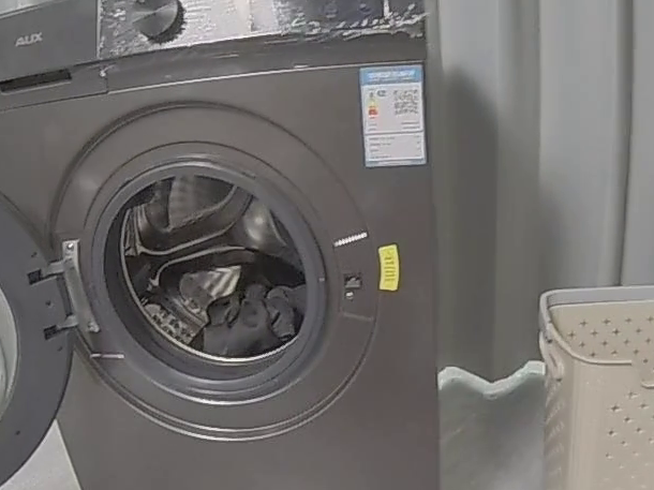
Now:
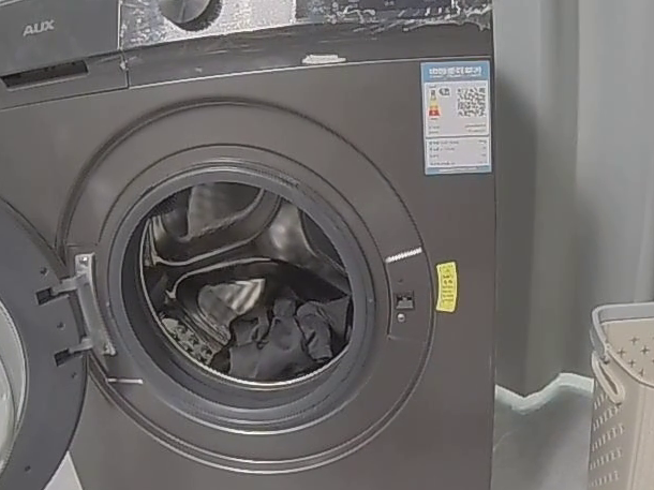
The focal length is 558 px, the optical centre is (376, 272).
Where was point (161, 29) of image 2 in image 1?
[134, 41]
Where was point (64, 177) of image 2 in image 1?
[53, 172]
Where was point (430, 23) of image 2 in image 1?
[367, 32]
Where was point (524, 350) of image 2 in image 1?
[490, 336]
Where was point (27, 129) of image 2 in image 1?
[19, 128]
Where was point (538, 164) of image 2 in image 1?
[499, 159]
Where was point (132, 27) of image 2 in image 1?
[109, 39]
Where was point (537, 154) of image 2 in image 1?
[498, 150]
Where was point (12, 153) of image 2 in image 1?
[6, 151]
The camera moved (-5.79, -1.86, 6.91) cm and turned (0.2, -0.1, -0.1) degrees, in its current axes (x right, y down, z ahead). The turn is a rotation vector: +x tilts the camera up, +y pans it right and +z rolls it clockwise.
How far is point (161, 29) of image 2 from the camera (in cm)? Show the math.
Same point in image 1: (134, 41)
Lens distortion: too large to triangulate
Estimated depth ≈ 51.6 cm
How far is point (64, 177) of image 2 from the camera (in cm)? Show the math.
Same point in image 1: (53, 172)
Lens distortion: too large to triangulate
Estimated depth ≈ 58.7 cm
